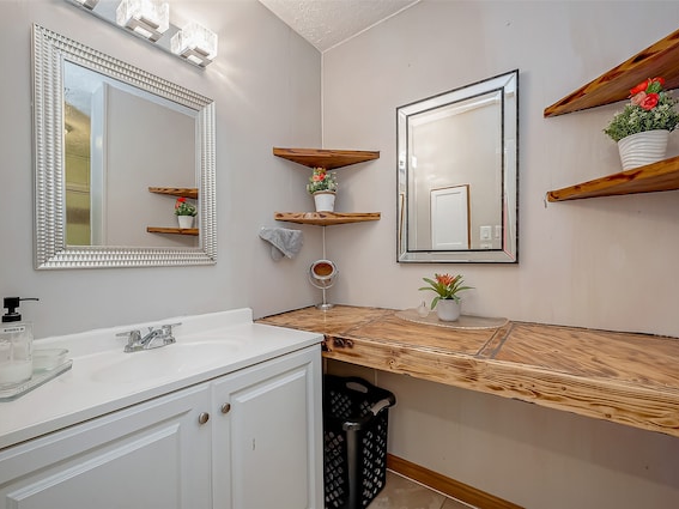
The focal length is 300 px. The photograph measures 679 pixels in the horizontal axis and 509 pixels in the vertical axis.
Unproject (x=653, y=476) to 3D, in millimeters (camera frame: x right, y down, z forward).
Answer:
(1211, 854, 1139)

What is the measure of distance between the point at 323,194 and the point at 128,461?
1490 mm

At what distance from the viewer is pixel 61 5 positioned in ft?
3.42

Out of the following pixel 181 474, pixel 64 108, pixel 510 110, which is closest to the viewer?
pixel 181 474

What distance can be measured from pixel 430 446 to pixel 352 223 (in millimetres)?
1386

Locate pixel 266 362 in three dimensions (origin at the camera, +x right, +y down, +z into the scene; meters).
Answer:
(-0.27, 0.39, 1.09)

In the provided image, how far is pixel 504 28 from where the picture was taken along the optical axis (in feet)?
4.77

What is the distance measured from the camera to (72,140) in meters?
1.07

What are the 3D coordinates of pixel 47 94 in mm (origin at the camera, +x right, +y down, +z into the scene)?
(-987, -543, 1011)

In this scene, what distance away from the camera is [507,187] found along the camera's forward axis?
1.44m

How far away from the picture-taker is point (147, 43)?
1267 mm

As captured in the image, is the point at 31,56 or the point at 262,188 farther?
the point at 262,188

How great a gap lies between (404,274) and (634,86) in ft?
4.13

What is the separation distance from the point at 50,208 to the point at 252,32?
1.37 metres

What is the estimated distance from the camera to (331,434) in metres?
1.48

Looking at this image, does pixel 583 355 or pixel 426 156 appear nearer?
pixel 583 355

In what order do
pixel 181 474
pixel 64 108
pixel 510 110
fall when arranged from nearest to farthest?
pixel 181 474 → pixel 64 108 → pixel 510 110

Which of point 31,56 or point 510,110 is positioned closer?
point 31,56

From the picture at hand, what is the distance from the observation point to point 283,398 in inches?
44.8

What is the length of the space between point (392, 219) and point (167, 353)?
1.35 metres

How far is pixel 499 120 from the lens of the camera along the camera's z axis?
1451 millimetres

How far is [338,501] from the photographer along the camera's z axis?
4.75 feet

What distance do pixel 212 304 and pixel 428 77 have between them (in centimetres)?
171
